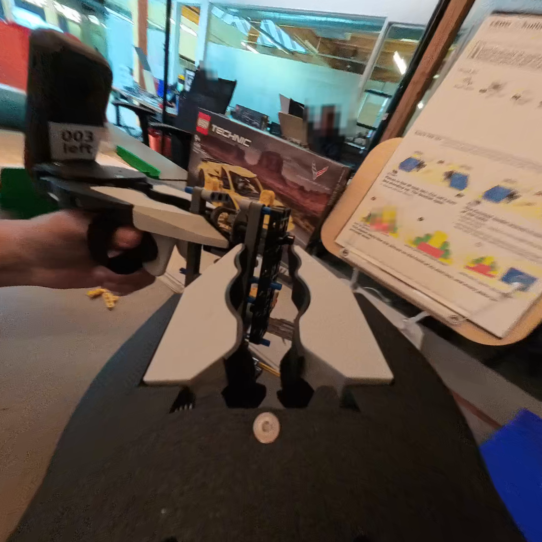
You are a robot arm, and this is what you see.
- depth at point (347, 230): 436 mm
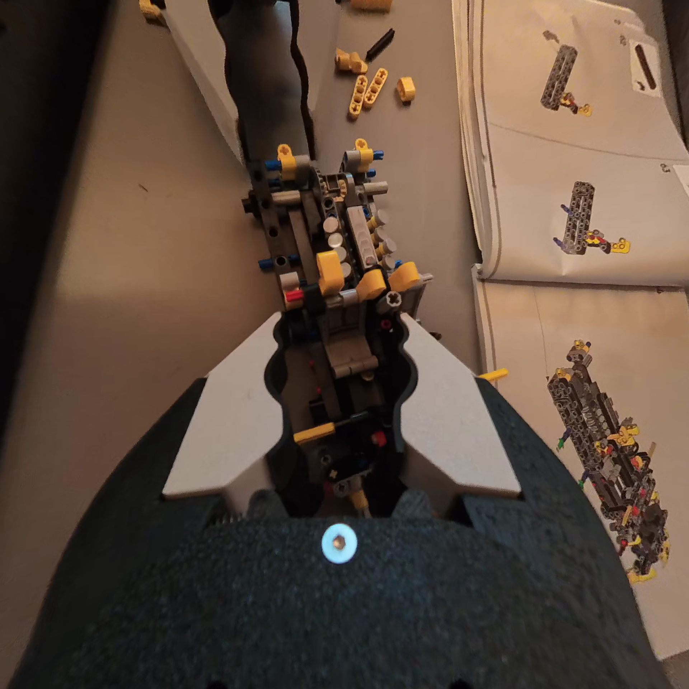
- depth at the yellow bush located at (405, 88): 202 mm
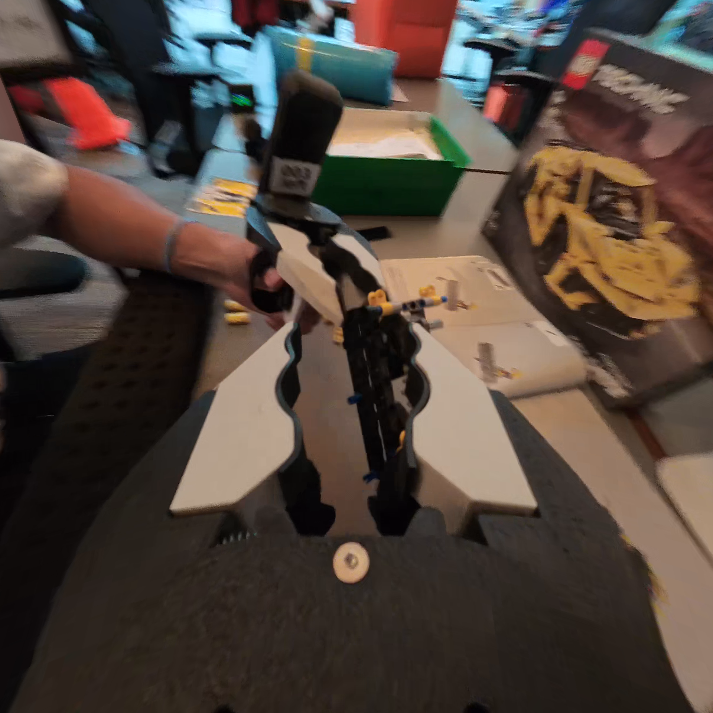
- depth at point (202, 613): 44 mm
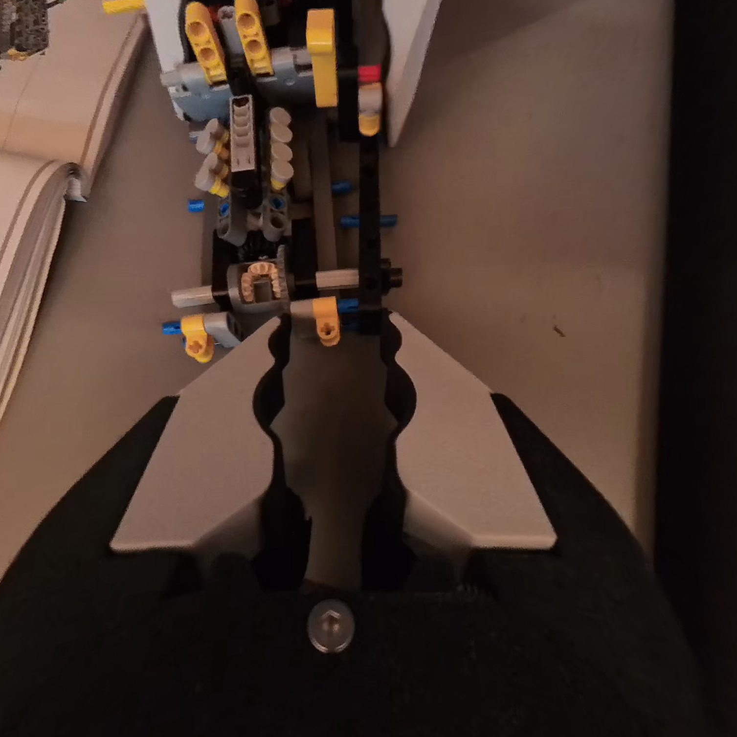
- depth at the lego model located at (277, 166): 131 mm
